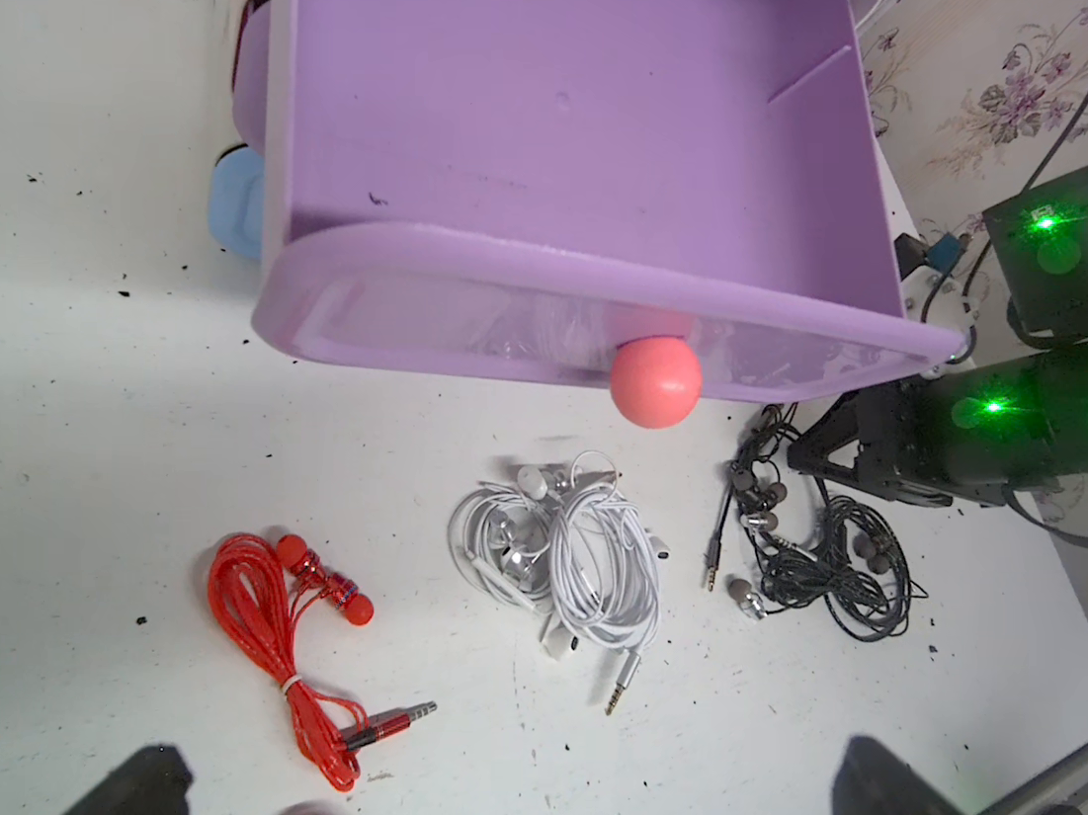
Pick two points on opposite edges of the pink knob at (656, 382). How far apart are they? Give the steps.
Real size ≈ 2.3 cm
Endpoints: (611, 382), (702, 382)
Size in pixels = 702 - 611 = 91 px
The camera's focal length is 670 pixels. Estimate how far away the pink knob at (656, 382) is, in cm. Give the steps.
Depth = focal length * real size / size in pixels = 670 * 2.3 / 91 = 16.9 cm
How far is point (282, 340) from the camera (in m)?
0.146
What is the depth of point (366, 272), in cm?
11.6
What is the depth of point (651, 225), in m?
0.225
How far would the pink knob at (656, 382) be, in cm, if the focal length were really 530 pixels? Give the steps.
Depth = focal length * real size / size in pixels = 530 * 2.3 / 91 = 13.4 cm
